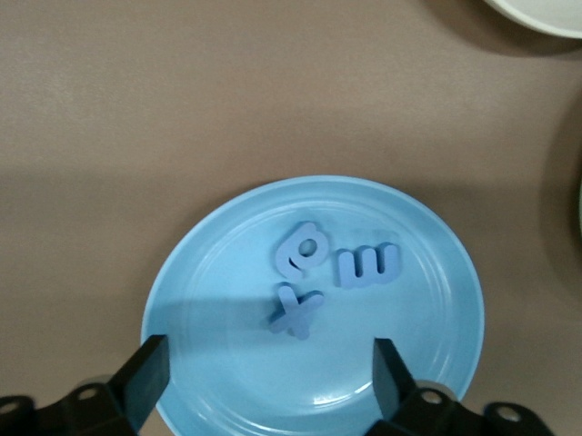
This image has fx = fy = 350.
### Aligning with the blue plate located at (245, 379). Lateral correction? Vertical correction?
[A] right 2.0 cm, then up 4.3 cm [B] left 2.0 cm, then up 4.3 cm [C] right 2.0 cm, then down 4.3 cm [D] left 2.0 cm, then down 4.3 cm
[D]

